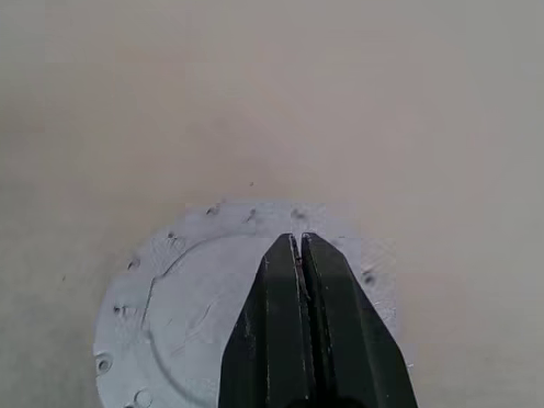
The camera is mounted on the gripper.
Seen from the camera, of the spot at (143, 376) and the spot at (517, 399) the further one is the spot at (517, 399).
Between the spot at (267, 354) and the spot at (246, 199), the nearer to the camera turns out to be the spot at (267, 354).
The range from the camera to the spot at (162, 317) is 123 mm.
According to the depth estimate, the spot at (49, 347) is 157 mm from the camera.
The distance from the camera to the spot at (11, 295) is 170 mm.
